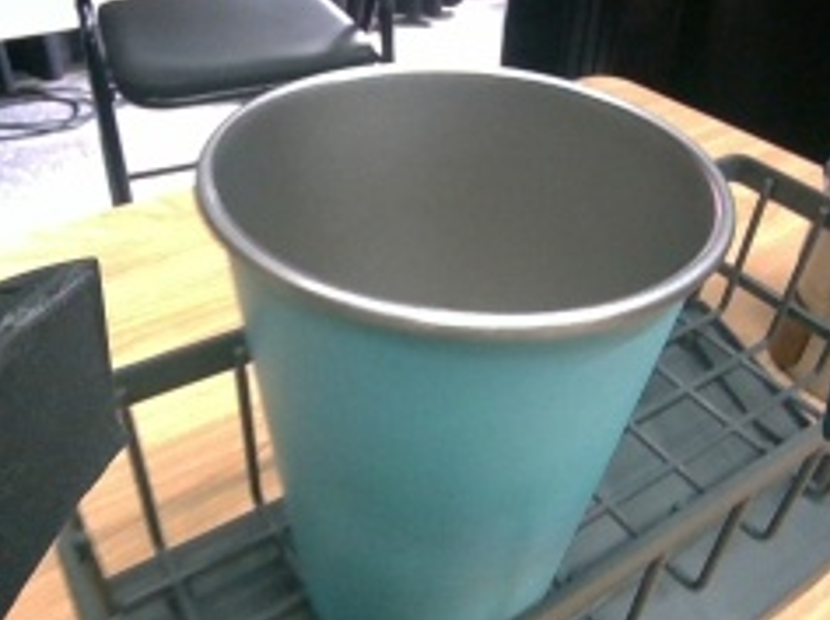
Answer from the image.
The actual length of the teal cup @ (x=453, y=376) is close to 10 cm.
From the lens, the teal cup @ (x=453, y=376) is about 10 cm away.
